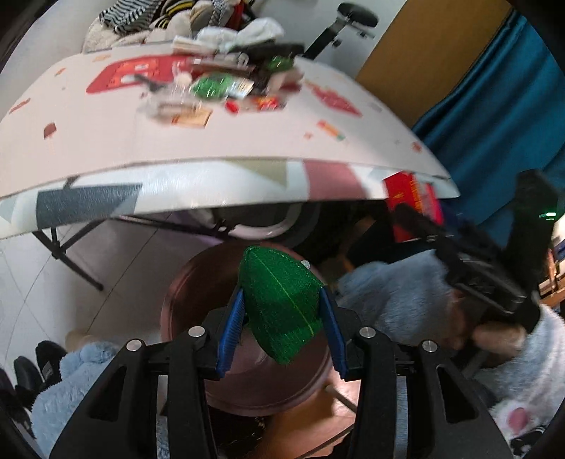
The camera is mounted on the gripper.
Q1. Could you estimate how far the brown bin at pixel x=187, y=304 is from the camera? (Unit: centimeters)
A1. 30.5 cm

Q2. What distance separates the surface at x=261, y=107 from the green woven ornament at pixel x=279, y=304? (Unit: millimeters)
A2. 235 mm

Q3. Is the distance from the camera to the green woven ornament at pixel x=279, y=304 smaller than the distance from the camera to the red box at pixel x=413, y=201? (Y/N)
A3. Y

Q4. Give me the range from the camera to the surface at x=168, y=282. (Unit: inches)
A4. 22.0 in

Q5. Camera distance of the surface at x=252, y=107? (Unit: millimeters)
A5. 241 mm

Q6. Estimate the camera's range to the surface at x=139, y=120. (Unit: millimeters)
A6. 171 mm

